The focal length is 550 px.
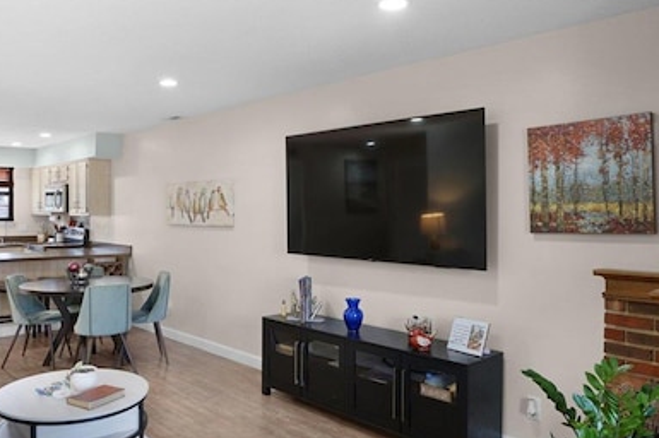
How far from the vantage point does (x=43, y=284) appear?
5.02 meters

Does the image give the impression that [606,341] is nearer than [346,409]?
Yes

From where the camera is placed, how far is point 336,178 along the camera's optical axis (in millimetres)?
4172

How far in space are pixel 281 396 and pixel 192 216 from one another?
2.31 m

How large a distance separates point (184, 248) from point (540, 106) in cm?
394

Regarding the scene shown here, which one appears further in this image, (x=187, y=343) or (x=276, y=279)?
(x=187, y=343)

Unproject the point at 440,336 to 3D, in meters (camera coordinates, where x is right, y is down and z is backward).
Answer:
(0.71, 0.77, -3.72)

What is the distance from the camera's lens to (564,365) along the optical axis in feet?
10.5

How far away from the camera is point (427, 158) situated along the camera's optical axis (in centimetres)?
363

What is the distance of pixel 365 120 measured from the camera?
418 centimetres

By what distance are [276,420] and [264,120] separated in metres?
2.59

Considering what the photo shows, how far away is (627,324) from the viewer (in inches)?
113

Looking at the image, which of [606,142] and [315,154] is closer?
[606,142]

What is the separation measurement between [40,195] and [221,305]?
471 centimetres

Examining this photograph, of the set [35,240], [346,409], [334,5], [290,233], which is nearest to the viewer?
[334,5]

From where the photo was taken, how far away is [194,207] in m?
5.71

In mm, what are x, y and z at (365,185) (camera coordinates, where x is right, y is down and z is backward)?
(239, -234, -3976)

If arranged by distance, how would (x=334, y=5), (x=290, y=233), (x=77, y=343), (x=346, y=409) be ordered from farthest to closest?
(x=77, y=343), (x=290, y=233), (x=346, y=409), (x=334, y=5)

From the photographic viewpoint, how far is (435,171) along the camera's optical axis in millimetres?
3586

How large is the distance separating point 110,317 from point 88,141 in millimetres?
3312

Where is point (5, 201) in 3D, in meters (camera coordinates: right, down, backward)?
(-5.31, -0.30, -8.48)

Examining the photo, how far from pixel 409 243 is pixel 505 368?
0.95 meters

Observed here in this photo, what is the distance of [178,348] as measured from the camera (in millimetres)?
5630
